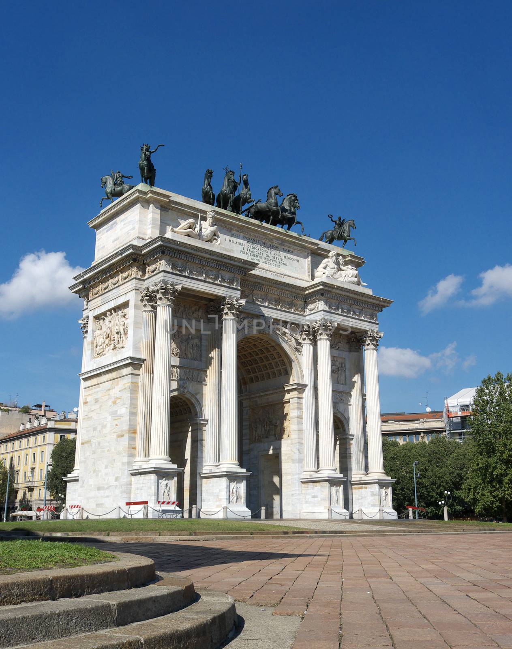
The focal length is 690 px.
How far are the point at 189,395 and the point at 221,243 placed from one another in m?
10.1

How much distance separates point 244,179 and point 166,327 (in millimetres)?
14618

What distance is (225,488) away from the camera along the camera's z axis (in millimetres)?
36375

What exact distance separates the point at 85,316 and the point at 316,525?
21220mm

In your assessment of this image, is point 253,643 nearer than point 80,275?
Yes

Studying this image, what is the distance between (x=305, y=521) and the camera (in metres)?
36.8

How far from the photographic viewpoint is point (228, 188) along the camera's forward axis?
4531 cm

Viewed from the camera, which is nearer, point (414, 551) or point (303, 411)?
point (414, 551)

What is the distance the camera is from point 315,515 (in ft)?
135

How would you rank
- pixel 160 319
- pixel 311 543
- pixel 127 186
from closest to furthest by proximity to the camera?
pixel 311 543, pixel 160 319, pixel 127 186

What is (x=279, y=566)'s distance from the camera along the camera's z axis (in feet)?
45.2

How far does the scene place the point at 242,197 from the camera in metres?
45.9

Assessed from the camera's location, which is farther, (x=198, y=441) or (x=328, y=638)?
(x=198, y=441)

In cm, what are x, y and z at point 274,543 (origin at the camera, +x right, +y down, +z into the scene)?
(59, 692, 2173)

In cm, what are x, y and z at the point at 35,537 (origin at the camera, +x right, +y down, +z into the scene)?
(-695, 670, 2170)

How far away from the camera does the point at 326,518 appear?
3978 centimetres

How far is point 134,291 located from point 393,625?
3221 centimetres

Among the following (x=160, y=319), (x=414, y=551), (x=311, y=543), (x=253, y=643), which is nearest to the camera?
(x=253, y=643)

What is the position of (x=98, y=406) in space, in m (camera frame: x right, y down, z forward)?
(-9.03, 4.71, 39.53)

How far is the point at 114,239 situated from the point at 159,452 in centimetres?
1430

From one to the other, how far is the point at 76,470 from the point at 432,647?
1474 inches

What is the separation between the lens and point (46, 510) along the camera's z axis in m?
49.3

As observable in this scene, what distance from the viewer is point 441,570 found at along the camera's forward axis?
42.8 ft
